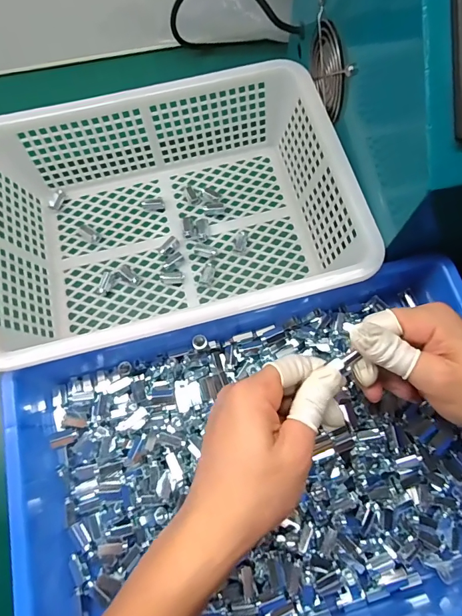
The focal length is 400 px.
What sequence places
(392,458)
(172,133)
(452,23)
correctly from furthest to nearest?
(172,133), (392,458), (452,23)

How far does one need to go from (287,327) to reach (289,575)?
0.183 m

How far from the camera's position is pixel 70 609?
0.983 feet

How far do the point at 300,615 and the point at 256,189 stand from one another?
14.51 inches

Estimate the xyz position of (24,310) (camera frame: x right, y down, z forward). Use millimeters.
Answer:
(-176, 1, 344)

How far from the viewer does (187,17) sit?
0.426 metres

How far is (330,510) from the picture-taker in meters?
0.300

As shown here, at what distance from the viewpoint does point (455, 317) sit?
0.245m

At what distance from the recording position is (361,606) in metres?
0.301

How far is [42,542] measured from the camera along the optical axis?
0.958 ft

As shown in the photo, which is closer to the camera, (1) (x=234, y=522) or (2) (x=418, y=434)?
(1) (x=234, y=522)

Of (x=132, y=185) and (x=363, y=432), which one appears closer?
(x=363, y=432)

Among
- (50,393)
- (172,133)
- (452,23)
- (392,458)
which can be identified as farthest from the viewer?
(172,133)

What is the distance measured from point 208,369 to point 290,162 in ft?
0.747

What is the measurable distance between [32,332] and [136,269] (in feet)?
0.361

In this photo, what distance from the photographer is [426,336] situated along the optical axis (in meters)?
0.245

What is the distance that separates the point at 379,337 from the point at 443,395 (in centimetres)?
4.8

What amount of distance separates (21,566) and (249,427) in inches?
7.14

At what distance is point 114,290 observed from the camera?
15.45 inches

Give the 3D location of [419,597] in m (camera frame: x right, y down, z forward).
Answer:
(0.137, 0.209, 0.299)

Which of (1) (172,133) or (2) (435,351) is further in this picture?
(1) (172,133)

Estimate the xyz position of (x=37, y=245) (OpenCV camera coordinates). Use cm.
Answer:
(-18.8, -6.2, 38.9)

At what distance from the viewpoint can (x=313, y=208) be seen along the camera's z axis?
37.9 cm
